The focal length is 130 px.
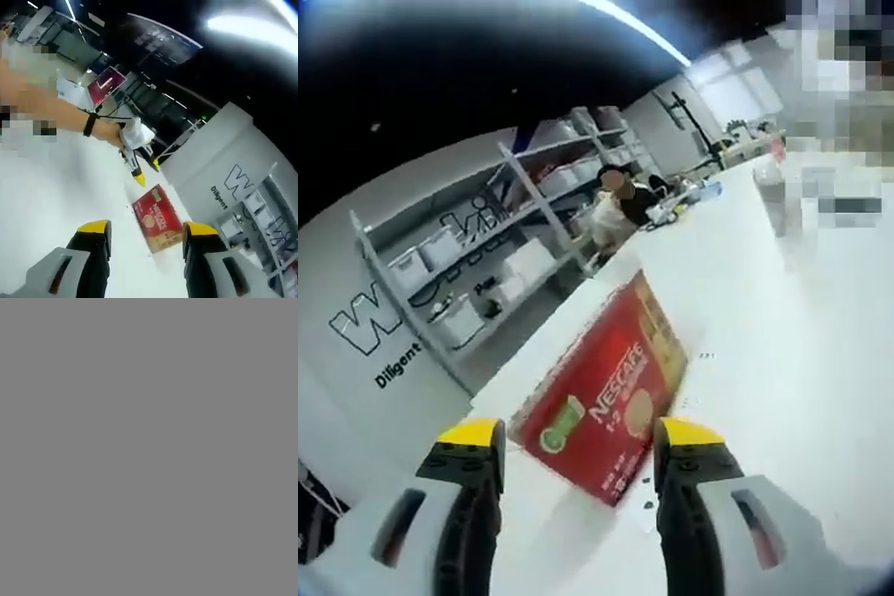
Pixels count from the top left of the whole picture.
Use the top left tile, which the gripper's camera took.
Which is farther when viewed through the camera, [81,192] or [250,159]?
[250,159]

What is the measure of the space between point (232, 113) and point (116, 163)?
2661mm

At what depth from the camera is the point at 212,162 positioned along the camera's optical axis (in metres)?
2.477

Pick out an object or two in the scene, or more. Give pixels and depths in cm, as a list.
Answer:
- box [157, 218]: 44.2 cm

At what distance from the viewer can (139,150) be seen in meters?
0.417

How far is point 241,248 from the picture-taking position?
45.02 inches

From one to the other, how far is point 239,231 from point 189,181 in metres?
1.524

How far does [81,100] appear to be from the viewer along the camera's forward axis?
2.005 ft

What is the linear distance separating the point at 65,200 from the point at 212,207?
2.586 m

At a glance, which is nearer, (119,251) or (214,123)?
(119,251)

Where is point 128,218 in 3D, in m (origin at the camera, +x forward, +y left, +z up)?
(0.464, 0.079, -0.272)

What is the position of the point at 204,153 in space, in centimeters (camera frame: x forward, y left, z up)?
(246.6, -110.5, -7.8)

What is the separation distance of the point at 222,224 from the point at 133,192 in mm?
1719

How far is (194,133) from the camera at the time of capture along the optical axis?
270.3 cm

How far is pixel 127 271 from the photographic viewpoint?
0.261 meters

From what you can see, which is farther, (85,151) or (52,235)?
(85,151)

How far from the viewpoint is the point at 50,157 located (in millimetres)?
369

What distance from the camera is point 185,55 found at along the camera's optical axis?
1.607 ft
